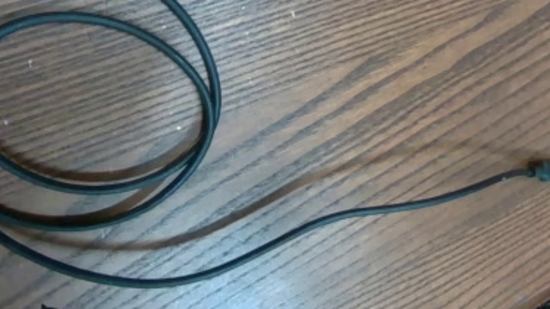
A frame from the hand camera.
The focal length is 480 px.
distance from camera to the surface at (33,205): 19.5cm.
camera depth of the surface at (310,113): 22.1cm.
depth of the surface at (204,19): 19.6cm.
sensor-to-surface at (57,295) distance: 20.8cm.
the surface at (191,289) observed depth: 22.8cm.
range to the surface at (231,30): 20.0cm.
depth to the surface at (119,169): 20.2cm.
